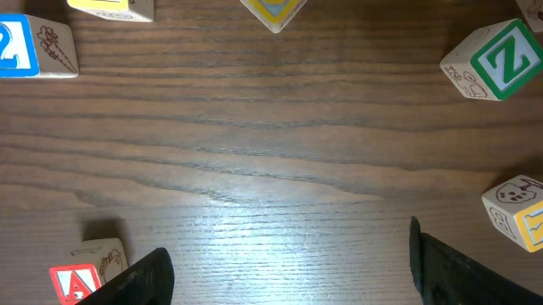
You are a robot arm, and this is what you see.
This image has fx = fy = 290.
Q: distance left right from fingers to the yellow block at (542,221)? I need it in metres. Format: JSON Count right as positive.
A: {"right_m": 0.15}
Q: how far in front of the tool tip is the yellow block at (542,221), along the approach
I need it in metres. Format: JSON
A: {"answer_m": 0.07}
